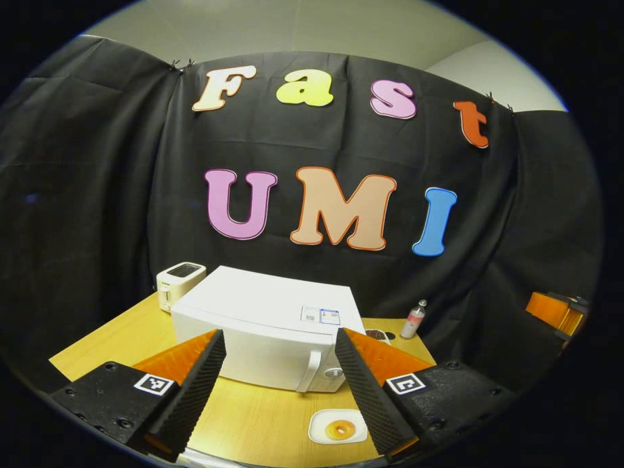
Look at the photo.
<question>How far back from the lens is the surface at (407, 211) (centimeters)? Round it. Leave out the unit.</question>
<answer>74</answer>
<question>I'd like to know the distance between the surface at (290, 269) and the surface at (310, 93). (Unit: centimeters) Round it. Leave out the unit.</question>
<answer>79</answer>
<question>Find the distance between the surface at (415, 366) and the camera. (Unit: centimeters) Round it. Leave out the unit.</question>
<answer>8</answer>
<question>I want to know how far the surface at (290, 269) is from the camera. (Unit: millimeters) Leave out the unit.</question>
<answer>785</answer>
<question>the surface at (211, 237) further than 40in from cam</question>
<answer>no</answer>
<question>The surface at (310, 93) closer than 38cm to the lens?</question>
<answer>no</answer>
